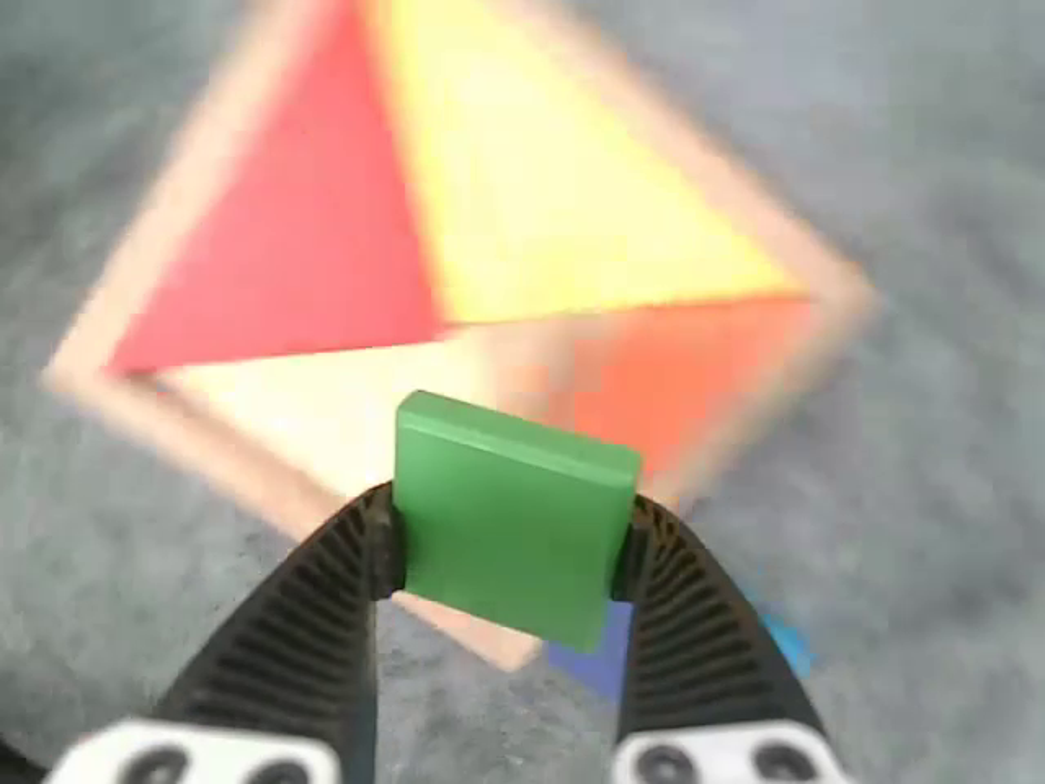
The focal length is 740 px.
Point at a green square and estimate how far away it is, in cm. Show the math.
Location: (513, 505)
Edge pixels: (394, 490), (618, 552)
Size in the image = √((618 − 394)² + (552 − 490)²) = 232 px
Real size ≈ 3.4 cm
Distance from the camera = focal length × real size / size in the image = 740 × 3.4 / 232 = 10.8 cm
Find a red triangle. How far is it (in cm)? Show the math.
Location: (676, 371)
Edge pixels: (643, 311), (727, 415)
Size in the image = √((727 − 643)² + (415 − 311)²) = 134 px
Real size ≈ 3.0 cm
Distance from the camera = focal length × real size / size in the image = 740 × 3.0 / 134 = 16.6 cm
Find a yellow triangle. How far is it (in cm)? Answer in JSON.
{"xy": [552, 213], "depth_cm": 14.5}
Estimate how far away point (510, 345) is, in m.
0.156
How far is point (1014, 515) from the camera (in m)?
0.180
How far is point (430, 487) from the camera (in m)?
0.110
